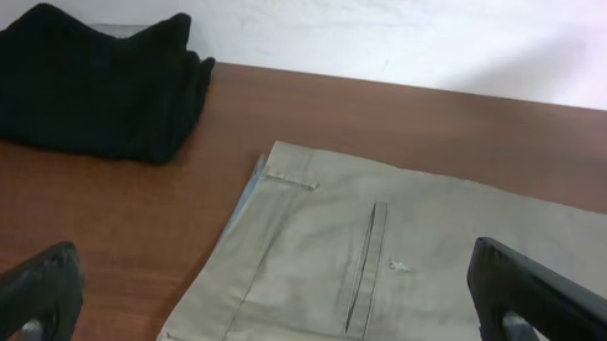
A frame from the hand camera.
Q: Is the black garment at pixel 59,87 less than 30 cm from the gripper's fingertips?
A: no
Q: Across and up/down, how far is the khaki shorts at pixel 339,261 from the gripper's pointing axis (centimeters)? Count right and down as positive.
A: (4.8, 16.7)
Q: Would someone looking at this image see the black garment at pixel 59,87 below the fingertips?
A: no
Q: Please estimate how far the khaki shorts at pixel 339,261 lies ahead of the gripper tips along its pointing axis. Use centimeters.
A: 16.4
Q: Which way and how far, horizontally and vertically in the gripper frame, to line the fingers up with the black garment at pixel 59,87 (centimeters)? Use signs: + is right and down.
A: (-25.0, 9.4)
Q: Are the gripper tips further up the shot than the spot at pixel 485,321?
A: yes
